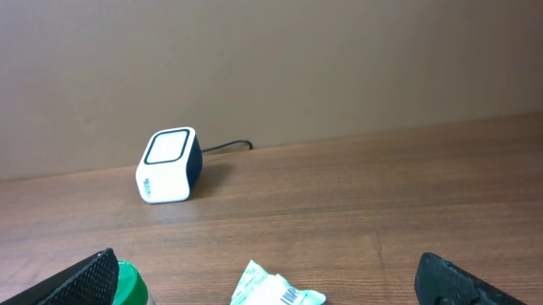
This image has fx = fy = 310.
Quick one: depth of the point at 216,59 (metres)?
About 0.58 metres.
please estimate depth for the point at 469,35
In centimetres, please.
Somewhere near 52 centimetres.
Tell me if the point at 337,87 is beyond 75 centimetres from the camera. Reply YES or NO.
NO.
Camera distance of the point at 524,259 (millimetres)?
297 millimetres, roughly.
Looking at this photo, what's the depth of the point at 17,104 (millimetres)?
The point at 17,104 sits about 652 millimetres away.
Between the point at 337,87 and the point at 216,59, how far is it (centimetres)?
Estimated: 23 centimetres.
